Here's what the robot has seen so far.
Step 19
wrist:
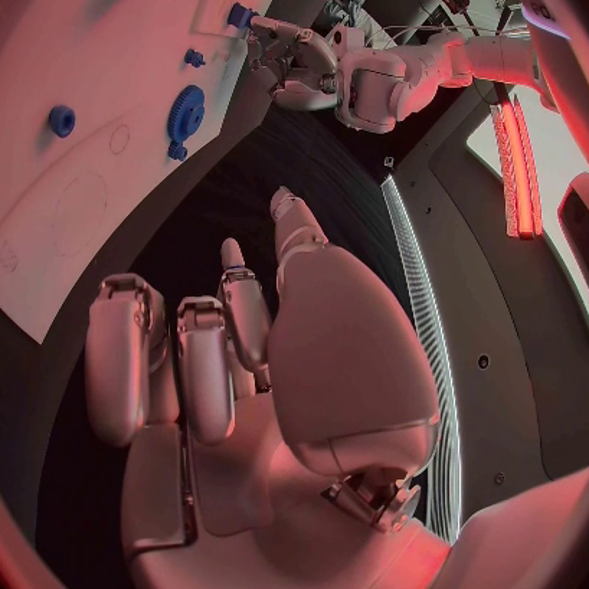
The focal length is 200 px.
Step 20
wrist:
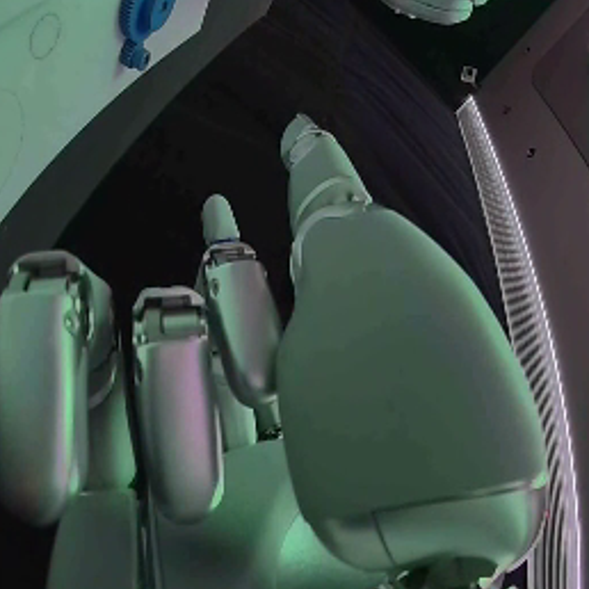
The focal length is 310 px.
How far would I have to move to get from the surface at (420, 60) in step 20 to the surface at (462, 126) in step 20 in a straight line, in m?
That's roughly 0.61m.
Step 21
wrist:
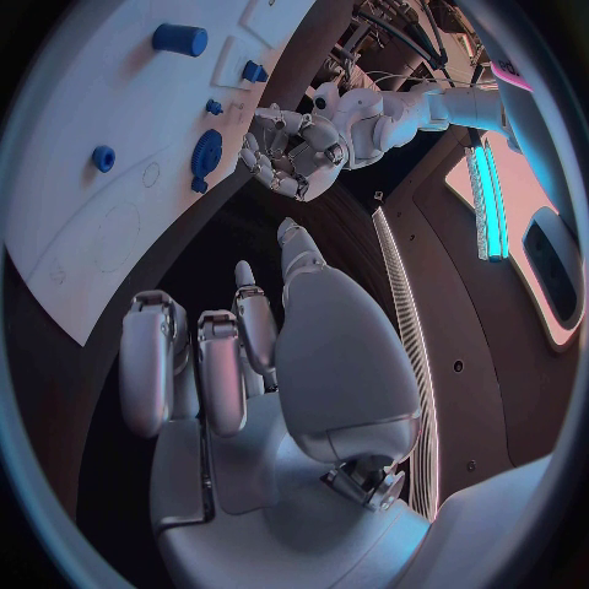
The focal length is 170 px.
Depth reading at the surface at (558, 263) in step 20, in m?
The depth is 1.28m.
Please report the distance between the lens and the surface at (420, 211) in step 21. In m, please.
Estimated at 1.69m.
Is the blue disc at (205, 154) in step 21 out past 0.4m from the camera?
No
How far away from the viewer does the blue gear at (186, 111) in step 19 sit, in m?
Its depth is about 0.16m.
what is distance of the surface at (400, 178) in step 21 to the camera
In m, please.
2.18m.
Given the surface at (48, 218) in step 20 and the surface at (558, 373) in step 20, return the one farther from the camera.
Farther: the surface at (558, 373) in step 20
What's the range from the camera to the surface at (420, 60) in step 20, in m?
It's roughly 2.28m from the lens.
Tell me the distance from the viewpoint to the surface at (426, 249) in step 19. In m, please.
1.65m, roughly.
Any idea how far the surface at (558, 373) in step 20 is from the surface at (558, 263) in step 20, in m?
My estimate is 0.49m.
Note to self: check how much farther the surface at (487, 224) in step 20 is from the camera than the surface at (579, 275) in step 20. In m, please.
Looks like 0.67m.
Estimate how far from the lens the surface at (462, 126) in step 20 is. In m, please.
Roughly 2.36m from the viewpoint.
